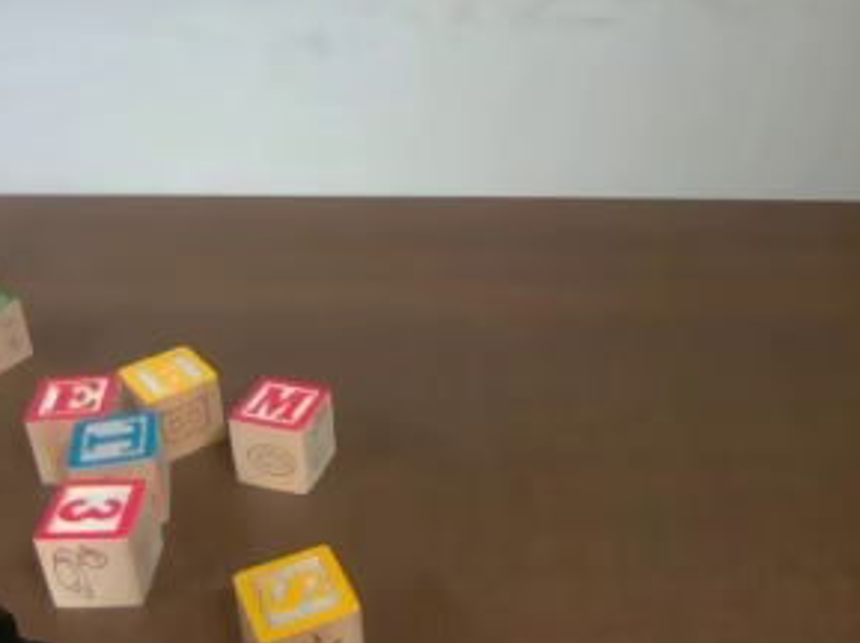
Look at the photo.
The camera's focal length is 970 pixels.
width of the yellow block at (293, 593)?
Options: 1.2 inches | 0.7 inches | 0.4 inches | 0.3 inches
1.2 inches
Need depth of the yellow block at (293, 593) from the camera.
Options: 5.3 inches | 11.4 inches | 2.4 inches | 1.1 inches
11.4 inches
